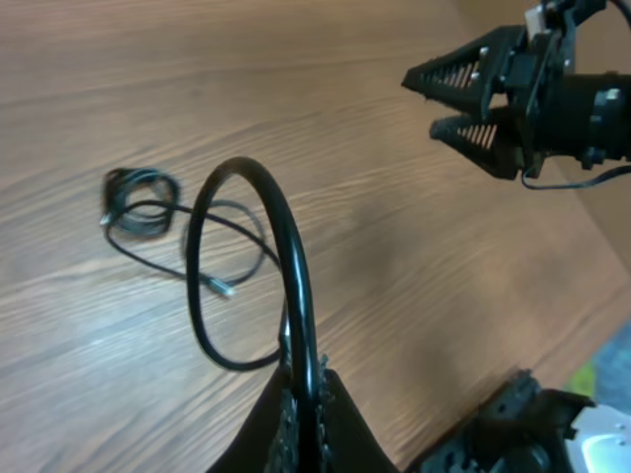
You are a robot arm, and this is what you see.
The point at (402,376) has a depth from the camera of 55.4 centimetres.
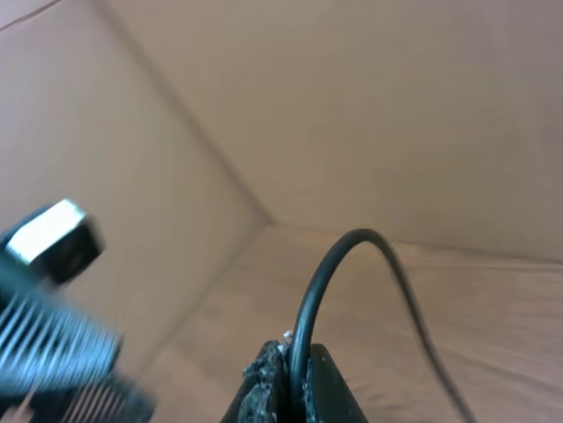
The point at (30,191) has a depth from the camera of 82.2 centimetres.
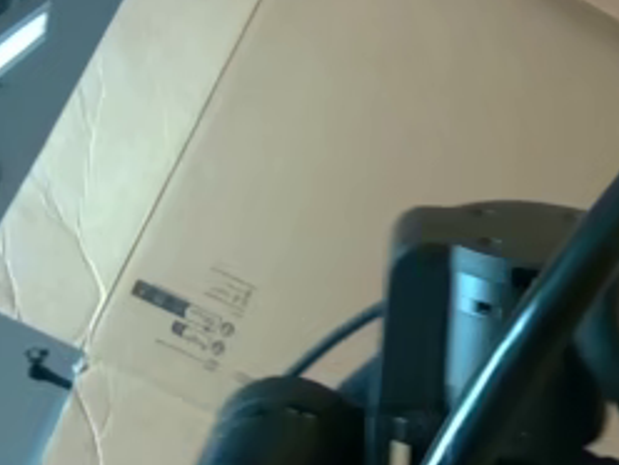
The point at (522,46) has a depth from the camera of 99.6 centimetres.
